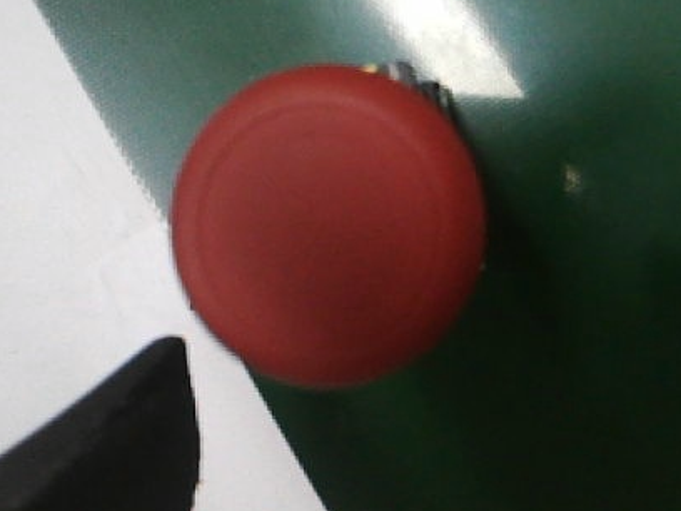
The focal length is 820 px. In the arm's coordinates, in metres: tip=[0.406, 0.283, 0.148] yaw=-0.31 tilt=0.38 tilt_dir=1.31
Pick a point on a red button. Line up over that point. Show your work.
Red button: pixel (327, 216)
Going straight down, the gripper lands at: (467, 325)
Offset right in the picture ≈ -0.015 m
Offset up in the picture ≈ 0.027 m
Picture right, in the arm's axes = (cos(yaw), sin(yaw)) = (cos(-0.31), sin(-0.31)) = (0.952, -0.305)
Picture up, in the arm's axes = (-sin(yaw), cos(yaw)) = (0.305, 0.952)
Move = offset right * picture right + offset up * picture up = -0.015 * (0.952, -0.305) + 0.027 * (0.305, 0.952) = (-0.006, 0.030) m
Goal = tip + move = (0.406, 0.283) + (-0.006, 0.030) = (0.400, 0.313) m
Distance to move = sqrt((-0.006)^2 + 0.030^2) = 0.031 m
Already lined up (within 0.02 m)? 0.031 >= 0.02, so no
